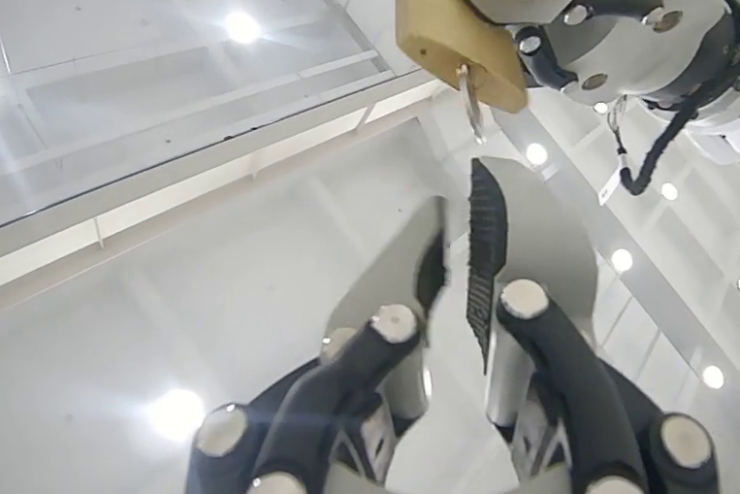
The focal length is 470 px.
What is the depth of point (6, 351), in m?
2.285
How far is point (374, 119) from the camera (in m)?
3.535
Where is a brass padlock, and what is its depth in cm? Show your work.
Pixel: (441, 33)
Opposite edges: (433, 74), (480, 17)
Apparent span = sqrt((480 - 433)^2 + (74 - 17)^2) = 74 px
Real span ≈ 2.3 cm
Depth = focal length * real span / apparent span = 470 * 2.3 / 74 = 14.6 cm
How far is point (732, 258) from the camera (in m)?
4.987
